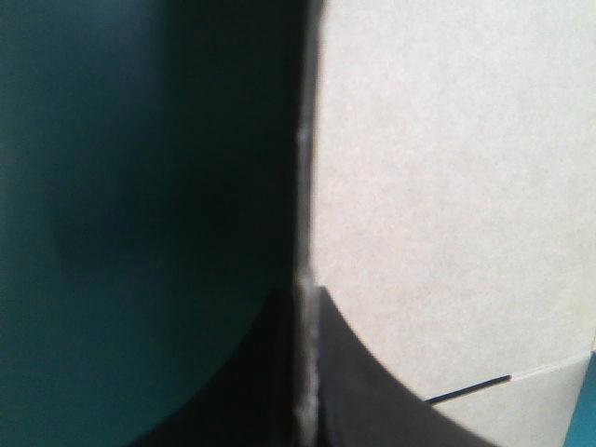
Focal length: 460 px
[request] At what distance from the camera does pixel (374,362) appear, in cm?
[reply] approximately 8.2 centimetres
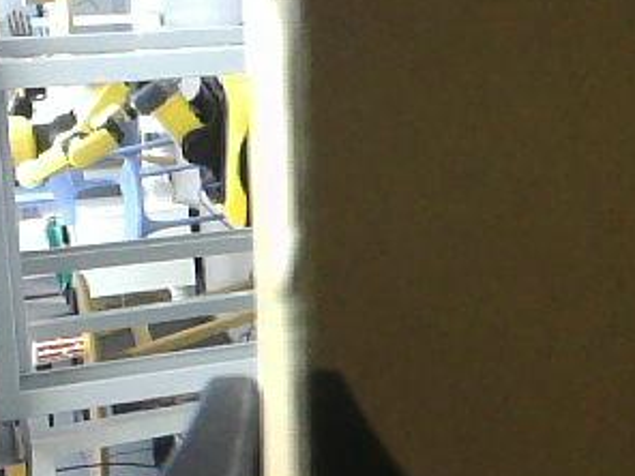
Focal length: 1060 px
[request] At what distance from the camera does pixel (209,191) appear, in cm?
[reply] approximately 330.5 centimetres
